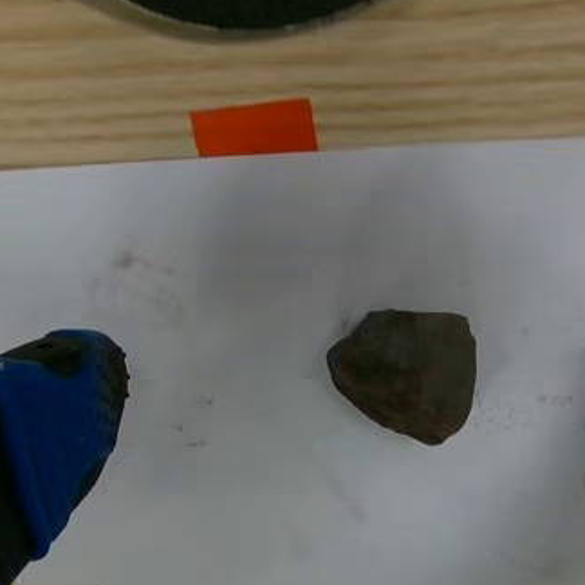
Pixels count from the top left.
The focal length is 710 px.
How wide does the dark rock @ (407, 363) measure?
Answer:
2.5 centimeters
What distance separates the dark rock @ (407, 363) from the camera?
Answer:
11.7 centimeters
